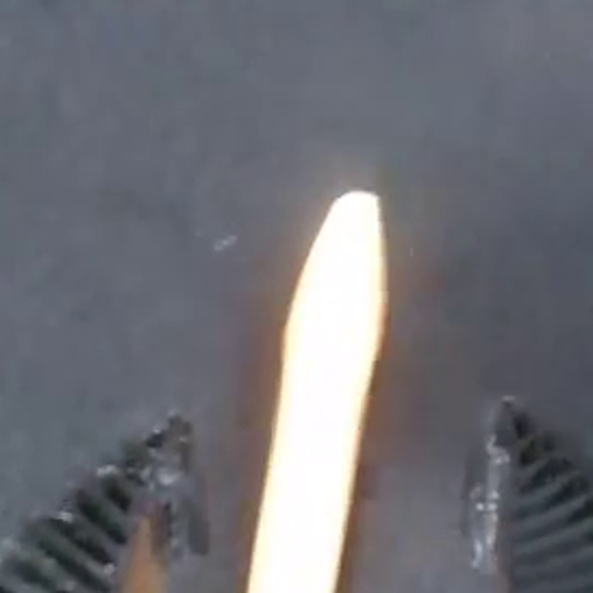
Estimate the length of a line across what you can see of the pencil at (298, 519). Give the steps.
True size ≈ 1.2 cm
Edges: (259, 514), (347, 526)
Size in pixels = √((347 − 259)² + (526 − 514)²) = 89 px
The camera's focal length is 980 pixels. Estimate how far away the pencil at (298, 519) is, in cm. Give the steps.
Depth = focal length × true size / size in pixels = 980 × 1.2 / 89 = 13.2 cm
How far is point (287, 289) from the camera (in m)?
0.134
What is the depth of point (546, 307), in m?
0.135
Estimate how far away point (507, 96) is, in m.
0.126
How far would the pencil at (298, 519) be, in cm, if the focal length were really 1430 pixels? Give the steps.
Depth = focal length × true size / size in pixels = 1430 × 1.2 / 89 = 19.3 cm
